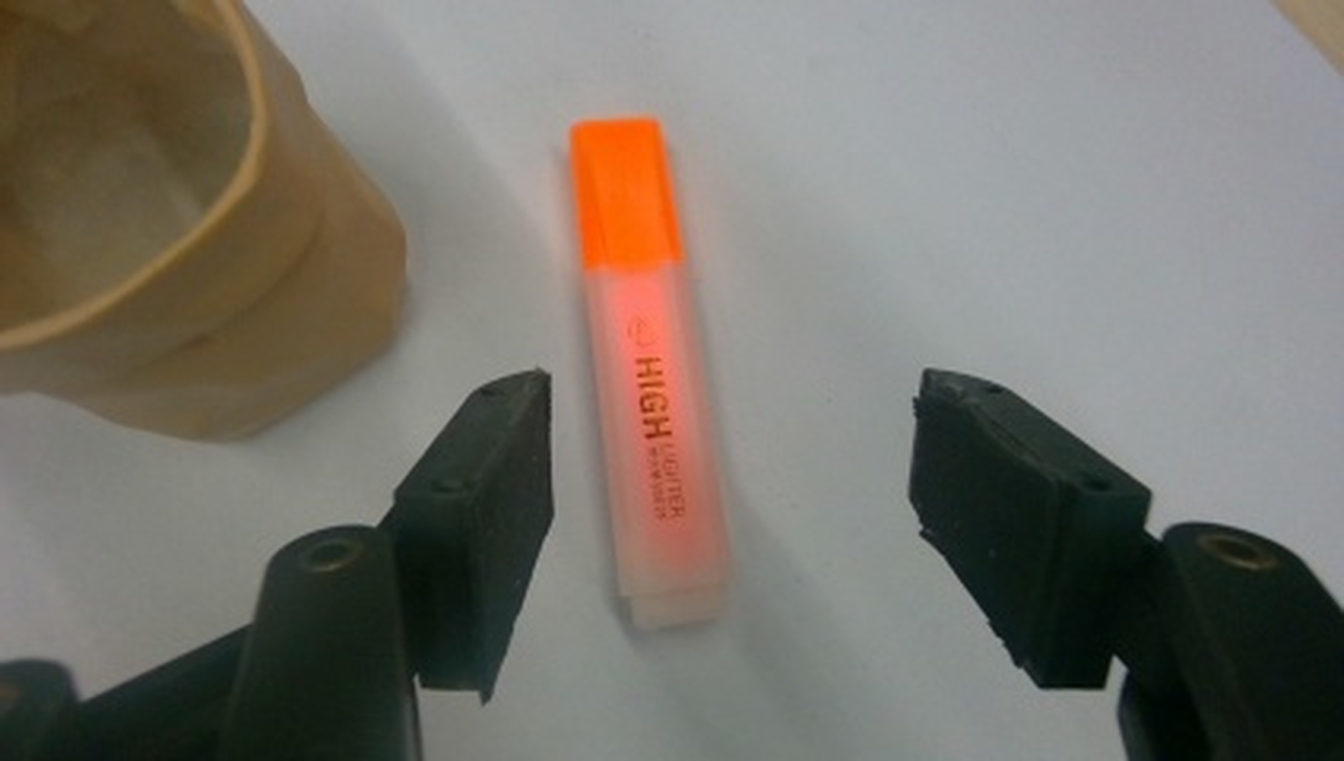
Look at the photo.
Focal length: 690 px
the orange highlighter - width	2.5 centimeters
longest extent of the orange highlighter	11.9 centimeters
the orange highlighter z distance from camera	15.4 centimeters
